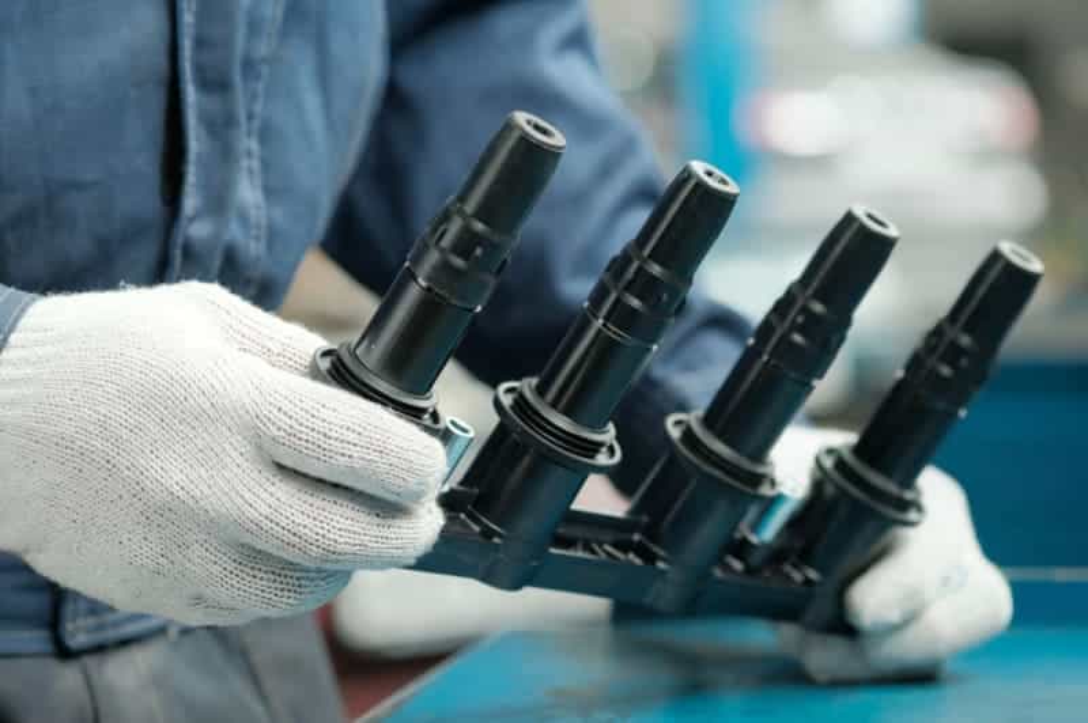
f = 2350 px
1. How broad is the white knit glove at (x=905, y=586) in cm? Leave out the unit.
10.6
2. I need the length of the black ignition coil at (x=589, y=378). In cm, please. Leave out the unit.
16.6
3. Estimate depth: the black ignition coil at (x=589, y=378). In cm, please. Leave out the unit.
83.4
